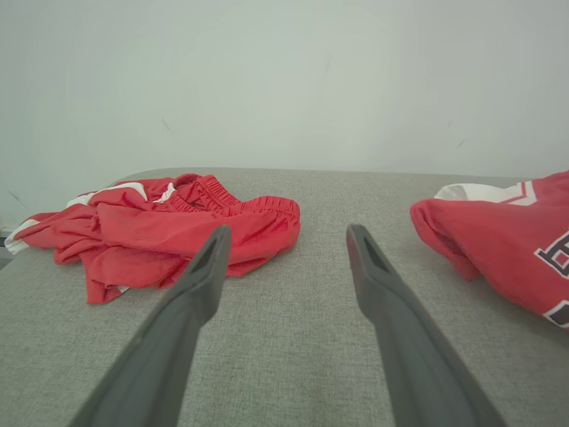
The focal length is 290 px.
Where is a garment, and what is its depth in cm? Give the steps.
Position in the image: (133, 229)
Edge pixels: (53, 254), (298, 206)
Size in pixels = sqrt((298 - 53)**2 + (254 - 206)**2) = 250 px
Physical size ~ 23.2 cm
Distance from the camera = focal length * physical size / size in pixels = 290 * 23.2 / 250 = 26.9 cm
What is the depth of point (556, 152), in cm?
54.7
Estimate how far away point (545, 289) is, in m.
0.18
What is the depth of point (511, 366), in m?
0.18
